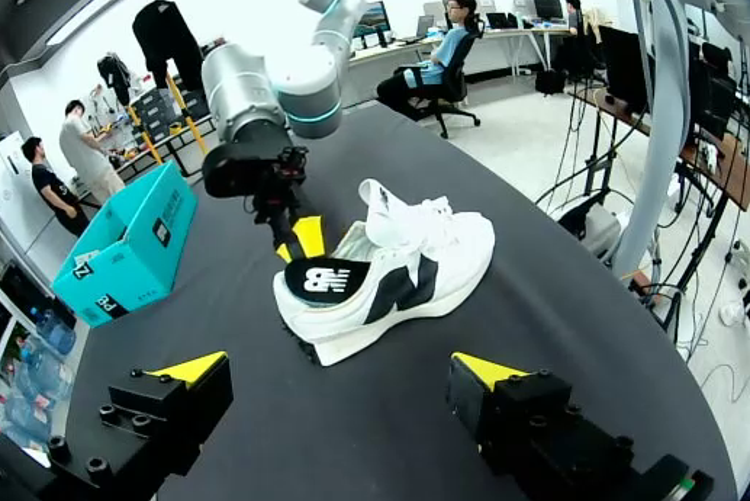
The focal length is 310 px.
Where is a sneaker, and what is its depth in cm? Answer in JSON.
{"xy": [404, 265], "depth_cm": 32.7}
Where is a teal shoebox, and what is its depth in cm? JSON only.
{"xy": [119, 267], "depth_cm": 47.9}
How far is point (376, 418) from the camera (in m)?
0.283
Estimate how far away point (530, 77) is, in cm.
312.6
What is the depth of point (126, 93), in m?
1.889
